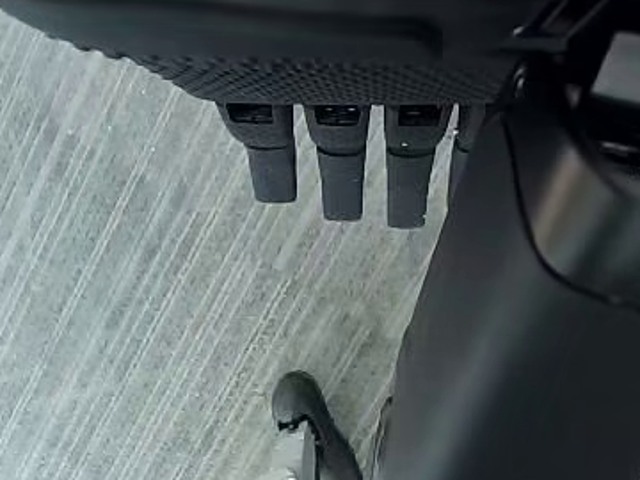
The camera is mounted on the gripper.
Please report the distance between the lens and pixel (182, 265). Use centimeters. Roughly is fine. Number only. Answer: 68
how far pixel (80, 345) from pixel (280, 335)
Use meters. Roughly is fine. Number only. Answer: 0.26
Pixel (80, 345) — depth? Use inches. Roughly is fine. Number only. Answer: 28
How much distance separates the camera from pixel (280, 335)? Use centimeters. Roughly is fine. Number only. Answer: 66
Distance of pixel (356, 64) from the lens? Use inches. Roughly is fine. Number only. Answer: 3
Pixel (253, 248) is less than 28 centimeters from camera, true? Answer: No.
